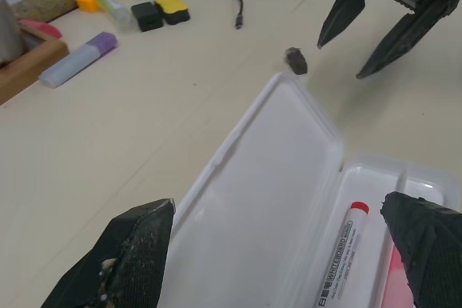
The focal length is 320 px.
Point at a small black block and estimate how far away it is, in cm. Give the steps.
Position in the image: (148, 18)
Edges: (137, 21), (158, 11)
Apparent size = √((158 − 137)² + (21 − 11)²) = 23 px
Real size ≈ 3.5 cm
Distance from the camera = focal length × real size / apparent size = 320 × 3.5 / 23 = 48.7 cm
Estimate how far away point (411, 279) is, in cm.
8.7
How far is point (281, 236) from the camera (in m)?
0.215
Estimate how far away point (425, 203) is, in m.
0.086
